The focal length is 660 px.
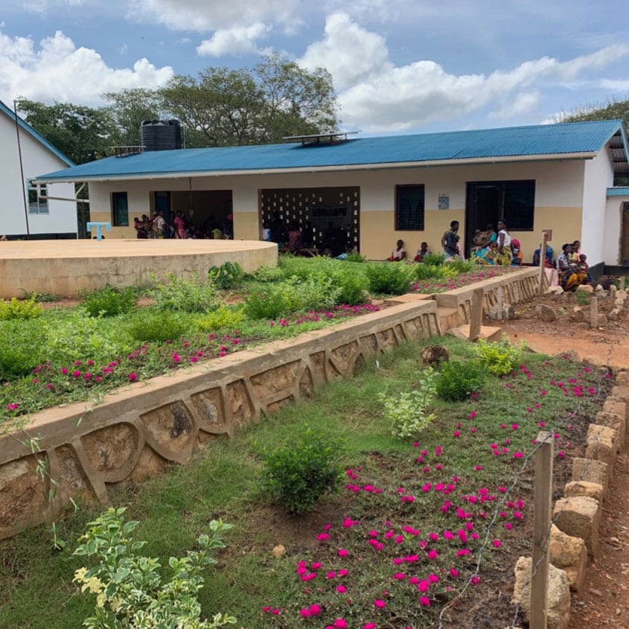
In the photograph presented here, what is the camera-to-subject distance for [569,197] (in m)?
14.4

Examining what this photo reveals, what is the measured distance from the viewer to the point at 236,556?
3.13 meters

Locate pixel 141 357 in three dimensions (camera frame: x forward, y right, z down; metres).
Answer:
(4.48, -1.18, 0.29)

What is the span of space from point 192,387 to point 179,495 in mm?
747

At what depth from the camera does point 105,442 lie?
3494mm

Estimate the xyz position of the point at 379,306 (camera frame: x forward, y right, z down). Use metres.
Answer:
(7.42, 0.73, -0.09)

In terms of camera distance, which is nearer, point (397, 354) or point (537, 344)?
point (397, 354)

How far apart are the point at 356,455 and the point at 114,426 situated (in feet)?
5.02

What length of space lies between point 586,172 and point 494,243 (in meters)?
2.55

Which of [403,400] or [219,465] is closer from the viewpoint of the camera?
[219,465]

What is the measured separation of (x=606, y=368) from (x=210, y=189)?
1500 centimetres

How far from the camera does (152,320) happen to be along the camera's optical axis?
5.36 meters

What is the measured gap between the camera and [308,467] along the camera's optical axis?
11.2 ft

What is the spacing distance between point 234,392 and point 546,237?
917 centimetres

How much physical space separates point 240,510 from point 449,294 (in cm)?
566

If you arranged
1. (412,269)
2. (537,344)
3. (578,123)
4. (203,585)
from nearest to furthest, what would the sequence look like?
(203,585)
(537,344)
(412,269)
(578,123)

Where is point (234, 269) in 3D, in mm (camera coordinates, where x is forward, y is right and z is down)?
(8438, -1020, -572)

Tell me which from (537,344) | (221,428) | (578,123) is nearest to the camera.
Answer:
(221,428)

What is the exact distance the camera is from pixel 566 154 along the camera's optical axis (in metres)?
13.2

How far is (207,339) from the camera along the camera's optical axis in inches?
205

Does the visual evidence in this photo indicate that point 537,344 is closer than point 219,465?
No

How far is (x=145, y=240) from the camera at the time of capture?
13.5 meters

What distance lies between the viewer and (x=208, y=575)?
2945 mm
